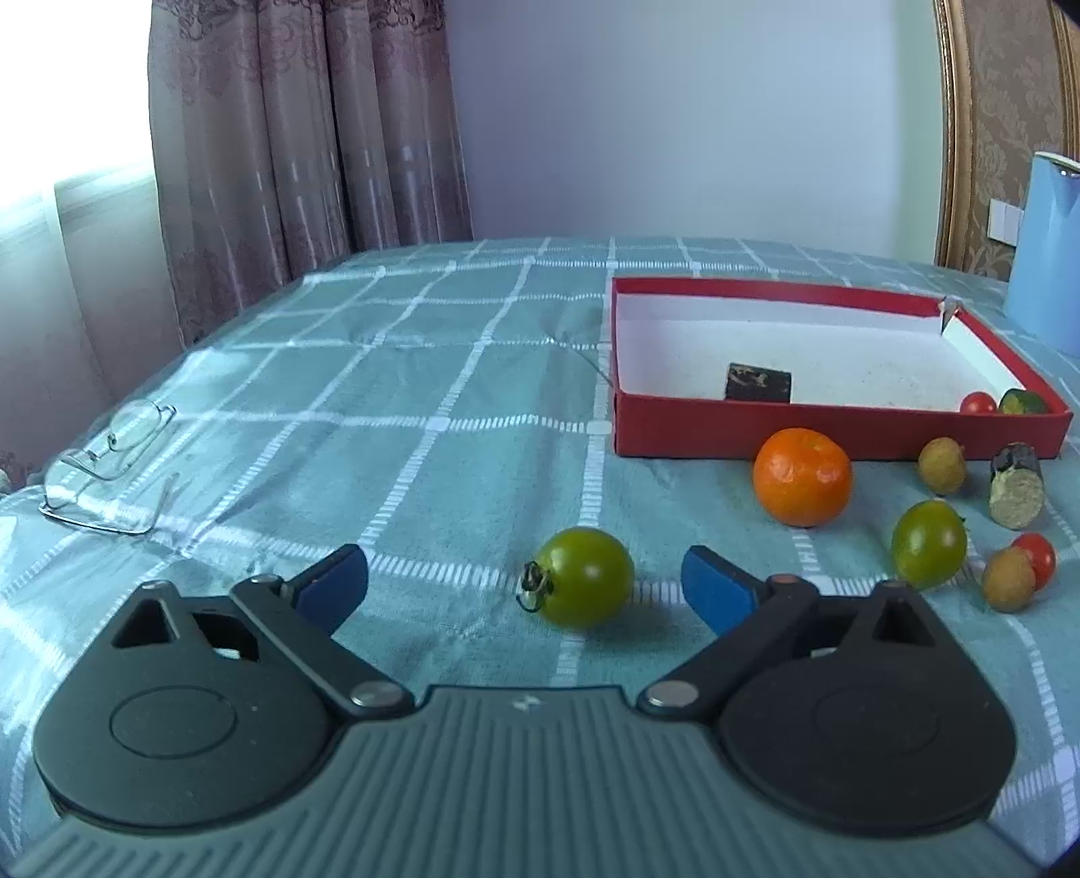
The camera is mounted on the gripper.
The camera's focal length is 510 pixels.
depth reading for the orange near <802, 477> = 174 millimeters
breadth of the green tomato near <585, 585> = 32 millimeters
3D distance between the green tomato near <585, 585> and the orange near <802, 477> = 98 millimeters
